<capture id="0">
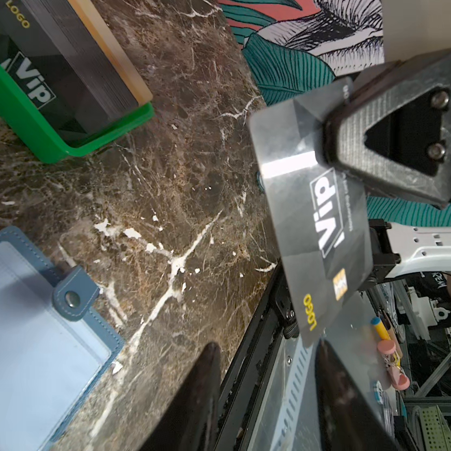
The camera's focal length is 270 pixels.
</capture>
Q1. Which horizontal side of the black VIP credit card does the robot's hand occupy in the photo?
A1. left

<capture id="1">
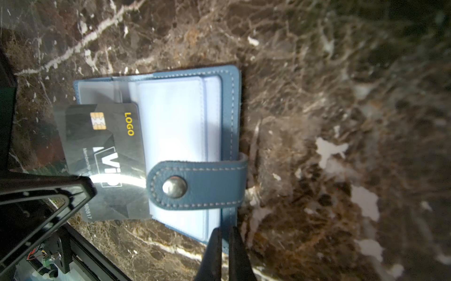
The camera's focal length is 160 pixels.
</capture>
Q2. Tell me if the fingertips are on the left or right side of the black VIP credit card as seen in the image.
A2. right

